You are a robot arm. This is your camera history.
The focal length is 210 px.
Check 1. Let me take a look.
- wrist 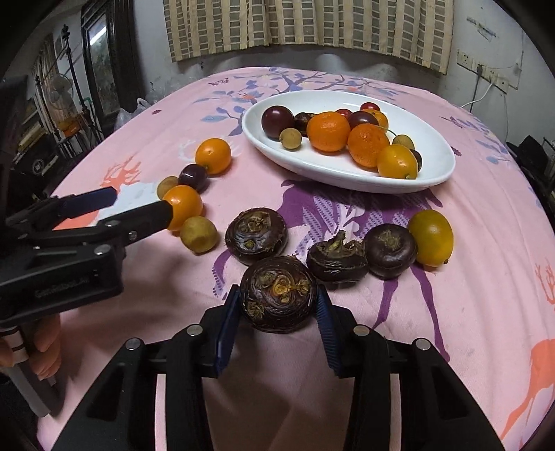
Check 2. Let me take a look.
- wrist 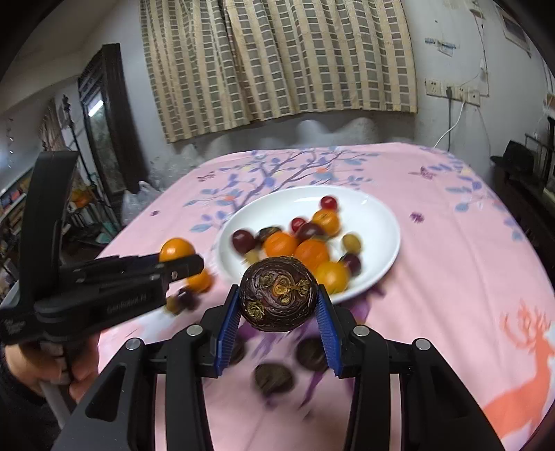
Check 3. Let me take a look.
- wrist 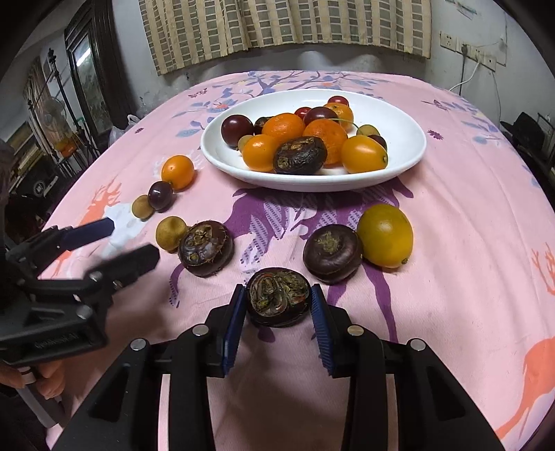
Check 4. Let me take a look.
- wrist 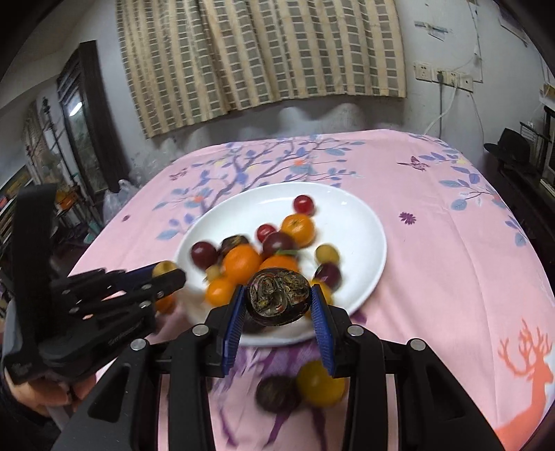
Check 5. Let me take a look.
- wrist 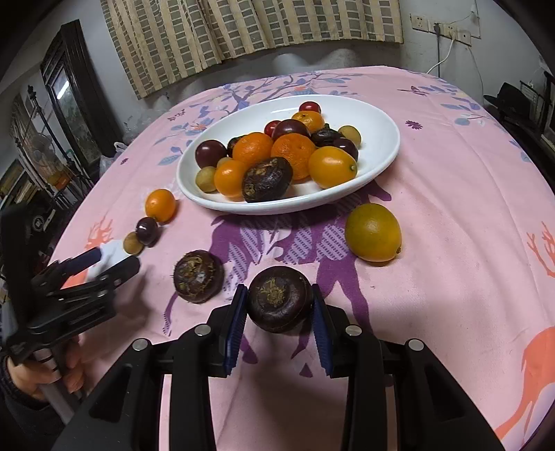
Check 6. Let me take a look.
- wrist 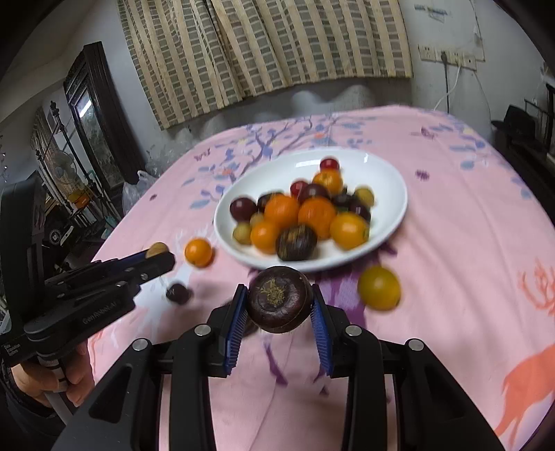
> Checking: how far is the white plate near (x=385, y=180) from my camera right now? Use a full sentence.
The depth of the white plate near (x=385, y=180) is 263mm.
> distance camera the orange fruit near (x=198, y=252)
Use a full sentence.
In this image, the depth of the orange fruit near (x=198, y=252) is roughly 257mm.
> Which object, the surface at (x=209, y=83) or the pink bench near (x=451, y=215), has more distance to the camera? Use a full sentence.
Between the surface at (x=209, y=83) and the pink bench near (x=451, y=215), the greater distance from the camera belongs to the surface at (x=209, y=83).
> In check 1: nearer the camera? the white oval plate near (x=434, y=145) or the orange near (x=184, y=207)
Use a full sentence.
Between the orange near (x=184, y=207) and the white oval plate near (x=434, y=145), the nearer to the camera turns out to be the orange.
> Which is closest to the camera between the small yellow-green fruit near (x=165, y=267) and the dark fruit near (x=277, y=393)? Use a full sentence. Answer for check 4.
Checking the small yellow-green fruit near (x=165, y=267) against the dark fruit near (x=277, y=393), the one with less depth is the dark fruit.
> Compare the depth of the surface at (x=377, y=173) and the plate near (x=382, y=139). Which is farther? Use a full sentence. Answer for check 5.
Checking the surface at (x=377, y=173) against the plate near (x=382, y=139), the farther from the camera turns out to be the plate near (x=382, y=139).
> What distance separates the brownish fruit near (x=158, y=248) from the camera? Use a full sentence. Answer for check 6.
The brownish fruit near (x=158, y=248) sits 171mm from the camera.
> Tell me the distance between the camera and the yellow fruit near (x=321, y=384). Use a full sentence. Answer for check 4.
The yellow fruit near (x=321, y=384) has a depth from the camera of 125mm.
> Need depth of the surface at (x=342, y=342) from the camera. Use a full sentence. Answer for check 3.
The distance between the camera and the surface at (x=342, y=342) comes out to 73mm.
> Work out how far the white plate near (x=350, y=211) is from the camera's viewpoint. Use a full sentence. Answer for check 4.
From the look of it, the white plate near (x=350, y=211) is 276mm from the camera.
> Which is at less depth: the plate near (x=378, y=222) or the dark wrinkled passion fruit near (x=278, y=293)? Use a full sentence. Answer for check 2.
The plate near (x=378, y=222) and the dark wrinkled passion fruit near (x=278, y=293) differ in depth, and the closer of them is the dark wrinkled passion fruit.
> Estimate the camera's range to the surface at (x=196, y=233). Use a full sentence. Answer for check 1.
From where the picture was taken, the surface at (x=196, y=233) is about 138mm away.
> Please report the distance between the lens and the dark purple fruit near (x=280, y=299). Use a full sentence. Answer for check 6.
The distance between the lens and the dark purple fruit near (x=280, y=299) is 106mm.
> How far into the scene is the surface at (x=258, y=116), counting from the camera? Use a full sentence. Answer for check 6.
Looking through the camera, the surface at (x=258, y=116) is about 1018mm away.
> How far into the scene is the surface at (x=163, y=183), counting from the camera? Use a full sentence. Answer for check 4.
The depth of the surface at (x=163, y=183) is 534mm.
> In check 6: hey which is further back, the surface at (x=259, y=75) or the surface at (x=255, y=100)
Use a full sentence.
Given the surface at (x=259, y=75) and the surface at (x=255, y=100), the farther one from the lens is the surface at (x=255, y=100).
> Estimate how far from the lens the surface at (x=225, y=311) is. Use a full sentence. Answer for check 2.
From the lens, the surface at (x=225, y=311) is about 93mm away.
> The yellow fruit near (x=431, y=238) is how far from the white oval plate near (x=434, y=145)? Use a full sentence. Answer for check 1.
The white oval plate near (x=434, y=145) and the yellow fruit near (x=431, y=238) sit about 177mm from each other.
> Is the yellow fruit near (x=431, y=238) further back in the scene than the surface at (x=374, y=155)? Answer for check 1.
No.
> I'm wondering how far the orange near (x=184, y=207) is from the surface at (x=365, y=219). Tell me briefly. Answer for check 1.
Straight-line distance, the surface at (x=365, y=219) to the orange near (x=184, y=207): 141mm.
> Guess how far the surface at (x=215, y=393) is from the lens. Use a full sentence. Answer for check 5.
Seen from the camera, the surface at (x=215, y=393) lies at a depth of 107mm.
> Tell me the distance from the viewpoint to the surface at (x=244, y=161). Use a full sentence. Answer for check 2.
The estimated depth of the surface at (x=244, y=161) from the camera is 659mm.
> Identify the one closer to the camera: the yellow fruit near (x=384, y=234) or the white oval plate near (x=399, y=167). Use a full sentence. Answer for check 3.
Depth-wise, of the yellow fruit near (x=384, y=234) and the white oval plate near (x=399, y=167), the nearer is the yellow fruit.
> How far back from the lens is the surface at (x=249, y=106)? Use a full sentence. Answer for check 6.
The distance between the lens and the surface at (x=249, y=106) is 984mm.
